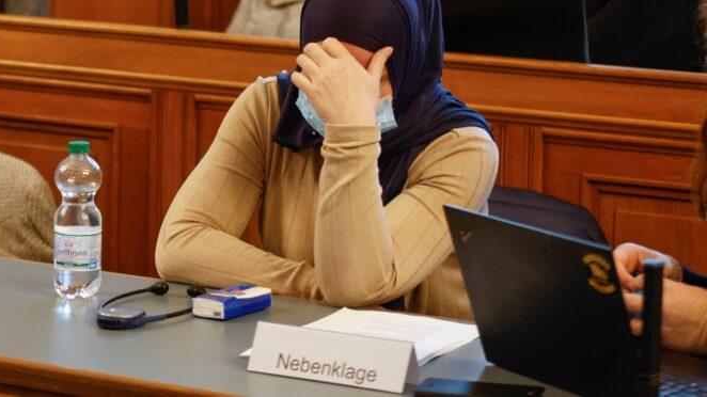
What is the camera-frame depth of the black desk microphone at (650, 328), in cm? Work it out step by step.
Edges: (653, 260), (649, 396)
True span parallel to the image plane ≈ 15.6 cm
Span in pixels = √((653 − 649)² + (396 − 260)²) = 136 px
Focal length ≈ 3030 px
Distance from the camera = focal length × true span / span in pixels = 3030 × 15.6 / 136 = 347.6 cm
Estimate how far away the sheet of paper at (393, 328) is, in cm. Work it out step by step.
Edges: (313, 321), (463, 346)
True span parallel to the image plane ≈ 20.9 cm
Span in pixels = √((463 − 313)² + (346 − 321)²) = 152 px
Distance from the camera = focal length × true span / span in pixels = 3030 × 20.9 / 152 = 416.6 cm
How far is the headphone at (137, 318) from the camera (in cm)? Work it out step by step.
Edges: (95, 318), (205, 289)
True span parallel to the image plane ≈ 16.0 cm
Span in pixels = √((205 − 95)² + (318 − 289)²) = 114 px
Distance from the camera = focal length × true span / span in pixels = 3030 × 16.0 / 114 = 425.3 cm
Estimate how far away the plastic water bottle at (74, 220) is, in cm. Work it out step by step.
Edges: (77, 140), (77, 298)
True span parallel to the image plane ≈ 23.7 cm
Span in pixels = 298 − 140 = 158 px
Distance from the camera = focal length × true span / span in pixels = 3030 × 23.7 / 158 = 454.5 cm
